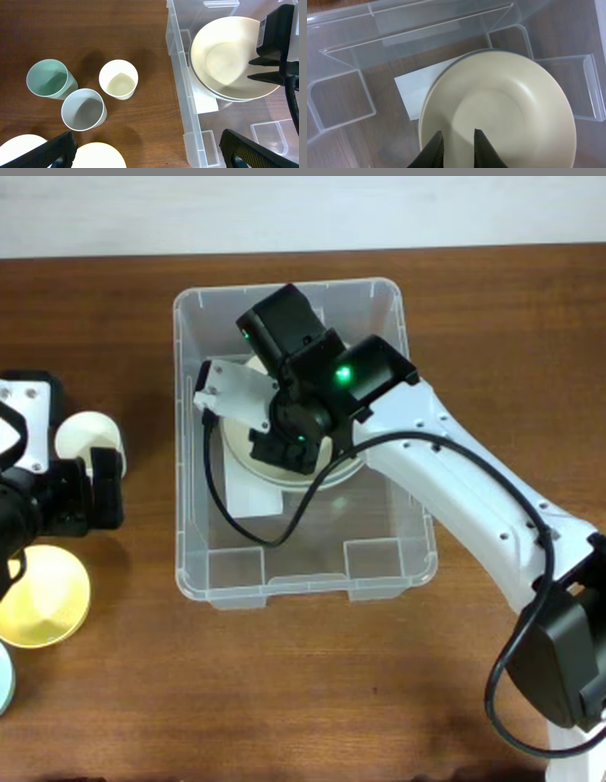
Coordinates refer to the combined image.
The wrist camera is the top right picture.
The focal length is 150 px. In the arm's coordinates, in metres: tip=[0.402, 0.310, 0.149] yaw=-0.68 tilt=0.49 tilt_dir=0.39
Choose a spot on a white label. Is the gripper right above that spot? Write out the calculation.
White label: pixel (412, 86)
Where the gripper would land: (435, 110)
Offset right in the image ~ -0.030 m
Offset up in the image ~ 0.030 m
Image right, in the arm's axes = (cos(yaw), sin(yaw)) = (cos(-0.68), sin(-0.68)) = (0.778, -0.629)
Image up, in the arm's axes = (-sin(yaw), cos(yaw)) = (0.629, 0.778)
Move = offset right * image right + offset up * image up = -0.030 * (0.778, -0.629) + 0.030 * (0.629, 0.778) = (-0.004, 0.042) m
Goal = tip + move = (0.402, 0.310) + (-0.004, 0.042) = (0.398, 0.352) m
Length of the move = sqrt((-0.004)**2 + 0.042**2) = 0.042 m
Lined up (within 0.02 m)? 0.042 >= 0.02, so no
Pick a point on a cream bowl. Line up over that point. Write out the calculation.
Cream bowl: pixel (503, 112)
Where the gripper would land: (435, 110)
Offset right in the image ~ 0.110 m
Offset up in the image ~ -0.011 m
Image right, in the arm's axes = (cos(yaw), sin(yaw)) = (cos(-0.68), sin(-0.68)) = (0.778, -0.629)
Image up, in the arm's axes = (-sin(yaw), cos(yaw)) = (0.629, 0.778)
Move = offset right * image right + offset up * image up = 0.110 * (0.778, -0.629) + (-0.011) * (0.629, 0.778) = (0.079, -0.078) m
Goal = tip + move = (0.402, 0.310) + (0.079, -0.078) = (0.481, 0.232) m
Length of the move = sqrt(0.079**2 + (-0.078)**2) = 0.111 m
Lined up already (within 0.02 m)? 0.111 >= 0.02, so no
